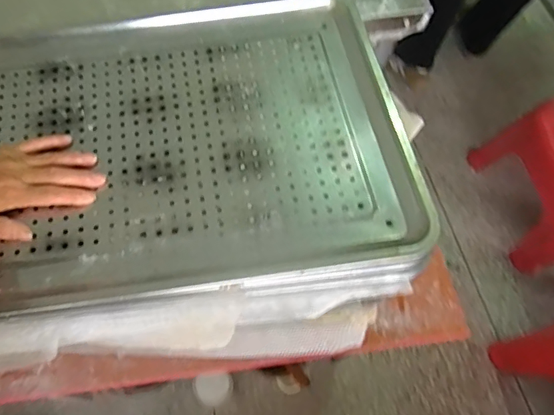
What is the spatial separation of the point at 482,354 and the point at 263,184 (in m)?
1.091

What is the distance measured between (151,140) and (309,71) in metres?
0.227

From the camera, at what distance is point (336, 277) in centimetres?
50.5

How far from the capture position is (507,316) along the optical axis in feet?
4.665

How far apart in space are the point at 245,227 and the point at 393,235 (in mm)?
157

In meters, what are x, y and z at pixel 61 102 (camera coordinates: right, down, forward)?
(-0.278, -0.135, 0.574)

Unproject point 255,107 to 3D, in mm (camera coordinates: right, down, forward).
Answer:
(-27, -126, 593)

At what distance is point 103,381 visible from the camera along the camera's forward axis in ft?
2.026

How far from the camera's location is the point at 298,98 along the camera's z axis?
1.995 feet

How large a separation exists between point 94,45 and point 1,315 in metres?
0.368

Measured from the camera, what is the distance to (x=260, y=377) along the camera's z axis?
4.067ft

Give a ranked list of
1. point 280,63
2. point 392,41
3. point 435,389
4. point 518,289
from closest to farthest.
point 280,63 < point 392,41 < point 435,389 < point 518,289

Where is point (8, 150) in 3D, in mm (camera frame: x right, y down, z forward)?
(-314, -66, 517)

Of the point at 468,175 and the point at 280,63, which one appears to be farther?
the point at 468,175

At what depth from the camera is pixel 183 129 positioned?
22.54 inches

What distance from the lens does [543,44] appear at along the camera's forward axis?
188.8 cm

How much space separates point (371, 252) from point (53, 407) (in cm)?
103.0

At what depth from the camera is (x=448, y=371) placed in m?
1.327

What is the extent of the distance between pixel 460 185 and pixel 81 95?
128.3cm

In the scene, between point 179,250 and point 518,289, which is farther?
point 518,289

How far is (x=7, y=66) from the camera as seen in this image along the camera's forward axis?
587 mm

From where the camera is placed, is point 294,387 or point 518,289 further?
point 518,289

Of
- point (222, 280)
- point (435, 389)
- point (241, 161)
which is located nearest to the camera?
point (222, 280)
